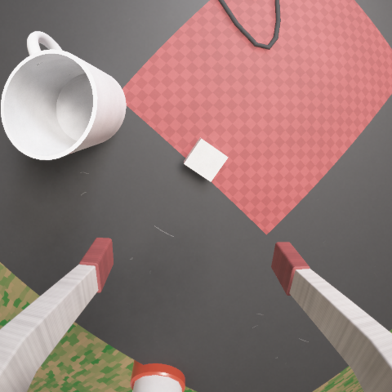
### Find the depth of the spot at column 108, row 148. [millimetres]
275 millimetres

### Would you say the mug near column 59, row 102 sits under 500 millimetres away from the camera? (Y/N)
Y

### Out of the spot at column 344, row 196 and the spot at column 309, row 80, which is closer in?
the spot at column 309, row 80

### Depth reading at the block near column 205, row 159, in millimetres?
268 millimetres

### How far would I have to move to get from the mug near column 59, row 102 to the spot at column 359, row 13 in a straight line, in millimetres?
374 millimetres

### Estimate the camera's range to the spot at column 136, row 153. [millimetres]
279 millimetres

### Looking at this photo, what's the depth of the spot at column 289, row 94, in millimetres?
270 millimetres

